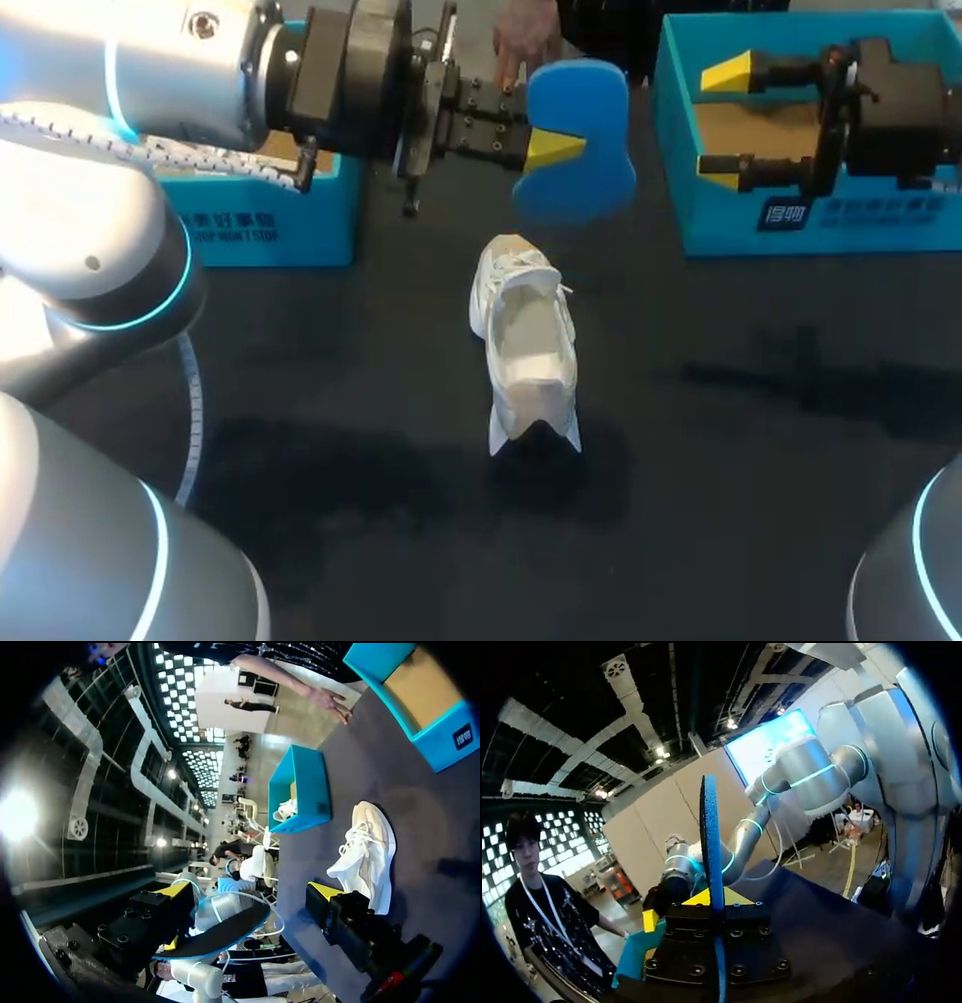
1. Under 3.6m from the camera, the spot at pixel x=759, y=737?
Yes.
2. Under 2m from the camera, the spot at pixel x=632, y=908?
No.
3. Under 1m from the camera, the spot at pixel x=652, y=940?
Yes.
4. Under 1.3m from the camera, the spot at pixel x=669, y=847?
No.
5. Under 5.3m from the camera, the spot at pixel x=730, y=811?
Yes.
6. Under 3.3m from the camera, the spot at pixel x=623, y=769?
No.
7. What distance separates the spot at pixel x=728, y=772 from the camera? A rough figure will do. Use a full sentence.
The camera is separated from the spot at pixel x=728, y=772 by 2.0m.
8. What distance separates the spot at pixel x=623, y=769 from the spot at pixel x=669, y=847? A rough figure will do. Use a full sentence.
The actual distance between the spot at pixel x=623, y=769 and the spot at pixel x=669, y=847 is close to 6.5m.
